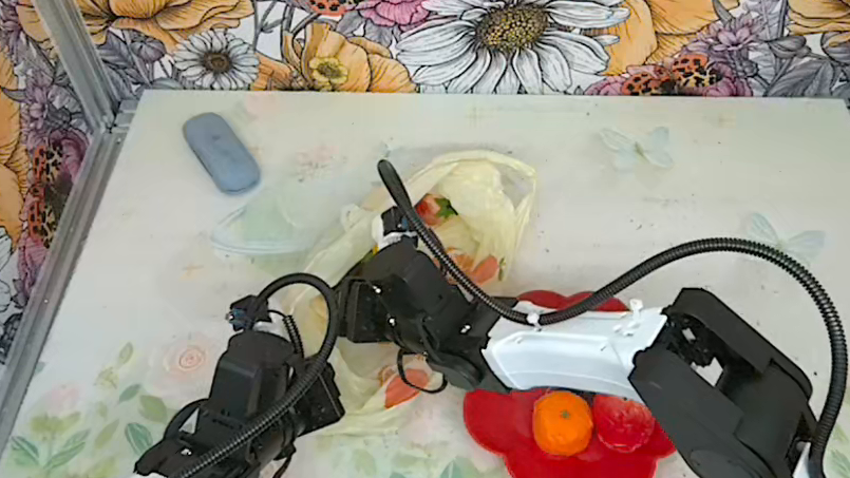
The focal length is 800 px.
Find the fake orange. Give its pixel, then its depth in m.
(563, 423), 0.866 m
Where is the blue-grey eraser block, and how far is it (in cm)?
(210, 137), 115.6 cm
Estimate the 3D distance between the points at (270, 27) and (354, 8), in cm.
13.2
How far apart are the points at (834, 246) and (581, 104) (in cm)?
41.3
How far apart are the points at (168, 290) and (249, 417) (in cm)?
41.8
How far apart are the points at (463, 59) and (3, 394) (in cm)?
76.0
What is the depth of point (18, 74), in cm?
104.5
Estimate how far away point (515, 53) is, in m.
1.210
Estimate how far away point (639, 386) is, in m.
0.555
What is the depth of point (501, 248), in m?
1.010
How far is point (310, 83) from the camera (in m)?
1.262
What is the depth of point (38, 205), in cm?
109.4
